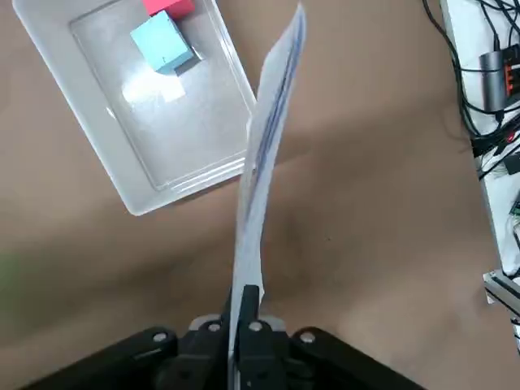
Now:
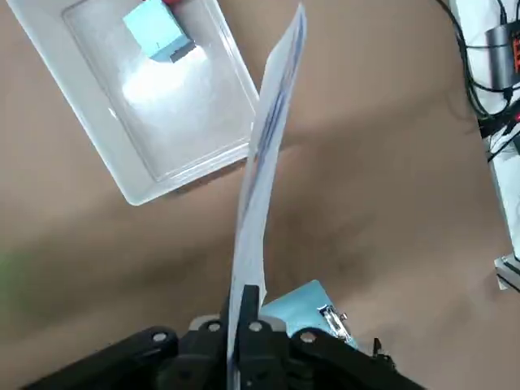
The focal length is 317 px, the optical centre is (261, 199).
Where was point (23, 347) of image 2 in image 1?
[18, 348]
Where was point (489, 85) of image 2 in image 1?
[482, 107]
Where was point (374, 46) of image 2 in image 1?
[373, 66]
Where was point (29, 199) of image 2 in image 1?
[30, 203]
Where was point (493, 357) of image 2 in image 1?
[479, 368]
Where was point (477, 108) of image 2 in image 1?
[470, 128]
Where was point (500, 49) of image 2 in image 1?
[493, 73]
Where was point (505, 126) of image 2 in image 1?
[496, 146]
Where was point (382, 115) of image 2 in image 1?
[378, 132]
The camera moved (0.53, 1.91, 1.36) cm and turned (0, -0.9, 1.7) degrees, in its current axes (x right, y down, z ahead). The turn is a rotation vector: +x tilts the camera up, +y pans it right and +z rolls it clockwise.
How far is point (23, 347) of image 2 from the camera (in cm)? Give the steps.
In image 1: (18, 348)
Lens distortion: small
Without the rotation = (18, 348) rotated by (0, 0.9, -1.7) degrees = (30, 353)
Shift in x = 30 - 23 = 7 px, too small to triangulate
Estimated depth ≈ 65.5 cm
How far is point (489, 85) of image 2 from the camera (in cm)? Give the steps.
In image 1: (482, 107)
Lens distortion: small
Without the rotation = (482, 107) rotated by (0, 0.9, -1.7) degrees = (487, 99)
Shift in y = 99 - 85 = 14 px
Pixels from centre = 99 - 199 = -100 px
Depth = (focal length * move down - pixels from centre * move ahead) / shift = (317 * 1.91 - (-100) * 1.36) / 14 = (605.47 - (-136)) / 14 = 741.47 / 14 = 53.0 cm
